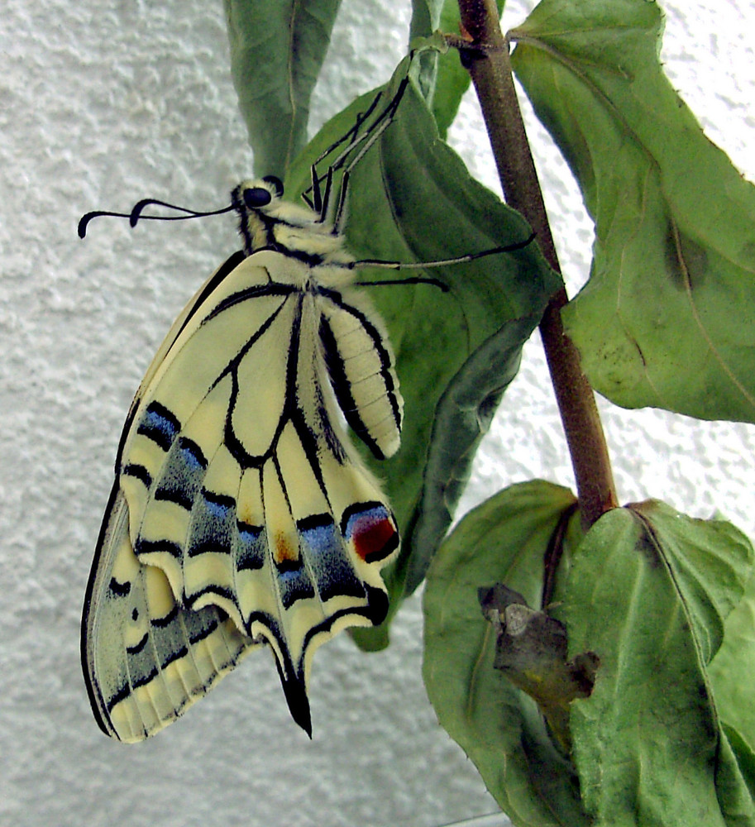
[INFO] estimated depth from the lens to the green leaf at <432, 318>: 101 mm.
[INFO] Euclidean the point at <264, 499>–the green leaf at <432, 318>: 24 mm.
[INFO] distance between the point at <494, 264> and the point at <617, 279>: 10 mm.
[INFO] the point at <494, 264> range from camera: 92 mm.
